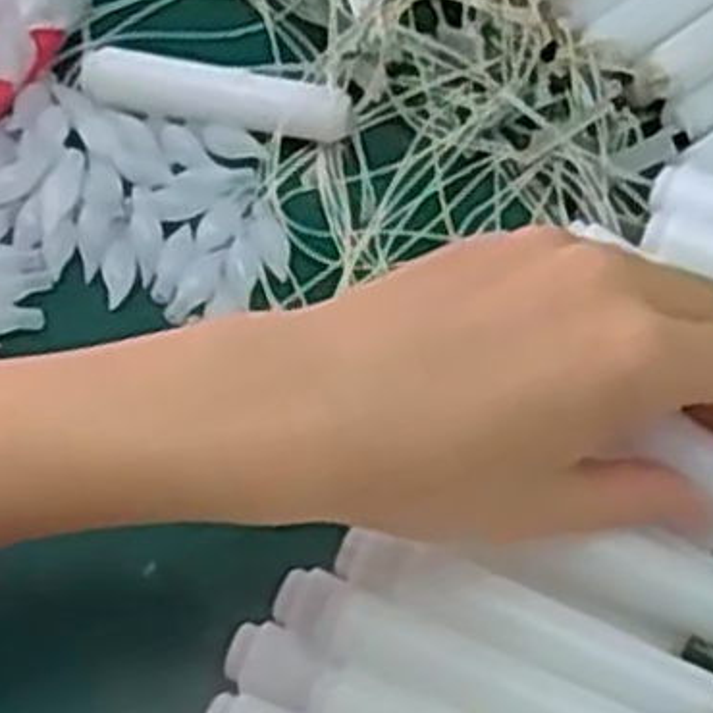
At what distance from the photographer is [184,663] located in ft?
1.204

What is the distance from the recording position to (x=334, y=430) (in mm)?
300

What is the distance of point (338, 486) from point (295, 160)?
0.197 meters

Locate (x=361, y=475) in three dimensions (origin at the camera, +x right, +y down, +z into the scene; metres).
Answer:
(0.001, 0.026, 0.305)

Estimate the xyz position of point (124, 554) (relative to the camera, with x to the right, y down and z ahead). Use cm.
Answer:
(-6.6, 5.6, 38.7)

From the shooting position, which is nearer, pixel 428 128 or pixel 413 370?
pixel 413 370

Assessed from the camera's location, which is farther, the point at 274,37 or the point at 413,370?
the point at 274,37

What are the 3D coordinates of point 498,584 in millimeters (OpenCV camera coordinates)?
(36, 58, 347)

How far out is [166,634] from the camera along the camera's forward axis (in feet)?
1.227

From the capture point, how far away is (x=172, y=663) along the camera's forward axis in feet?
1.207

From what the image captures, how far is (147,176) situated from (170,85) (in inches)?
1.53

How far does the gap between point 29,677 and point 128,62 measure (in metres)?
0.223

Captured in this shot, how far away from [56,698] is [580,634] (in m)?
0.143

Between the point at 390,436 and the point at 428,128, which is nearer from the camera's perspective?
the point at 390,436

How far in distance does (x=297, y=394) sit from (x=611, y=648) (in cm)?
10.8

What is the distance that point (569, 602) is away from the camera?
348 millimetres

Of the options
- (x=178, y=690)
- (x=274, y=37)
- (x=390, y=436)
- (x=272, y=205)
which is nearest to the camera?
(x=390, y=436)

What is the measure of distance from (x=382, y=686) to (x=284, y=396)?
0.266ft

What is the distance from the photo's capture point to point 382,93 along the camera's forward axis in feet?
1.582

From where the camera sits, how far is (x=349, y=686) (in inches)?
12.93

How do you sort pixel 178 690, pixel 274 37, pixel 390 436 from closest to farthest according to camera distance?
pixel 390 436 → pixel 178 690 → pixel 274 37

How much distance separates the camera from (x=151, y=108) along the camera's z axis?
484 millimetres

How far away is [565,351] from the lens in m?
0.303
